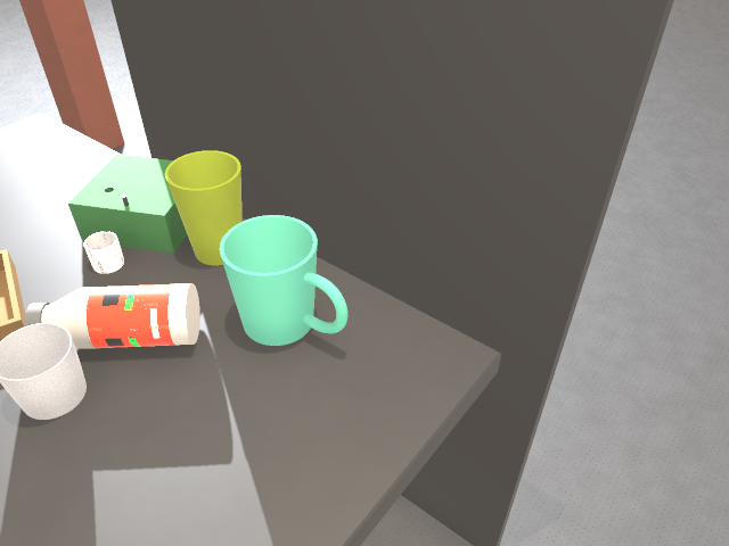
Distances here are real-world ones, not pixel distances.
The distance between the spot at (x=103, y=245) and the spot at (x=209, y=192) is 15.5 centimeters.
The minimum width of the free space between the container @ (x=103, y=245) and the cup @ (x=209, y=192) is 6.9 centimeters.
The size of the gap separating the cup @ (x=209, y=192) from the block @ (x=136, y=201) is 1.4 centimeters.
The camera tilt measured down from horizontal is 41°.
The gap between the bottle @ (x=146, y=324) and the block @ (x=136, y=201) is 9.3 centimeters.
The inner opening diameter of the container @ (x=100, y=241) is 2.8 centimeters.
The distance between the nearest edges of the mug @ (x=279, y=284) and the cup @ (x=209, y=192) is 5.2 centimeters.
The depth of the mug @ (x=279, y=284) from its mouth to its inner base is 9.0 centimeters.
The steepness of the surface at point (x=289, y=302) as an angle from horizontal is 85°.
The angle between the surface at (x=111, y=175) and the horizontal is 0°.
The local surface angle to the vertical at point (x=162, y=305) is 62°.
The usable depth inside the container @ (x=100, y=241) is 2.9 centimeters.
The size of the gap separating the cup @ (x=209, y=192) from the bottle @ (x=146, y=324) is 6.8 centimeters.
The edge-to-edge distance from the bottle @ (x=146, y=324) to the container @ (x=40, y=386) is 0.9 centimeters.
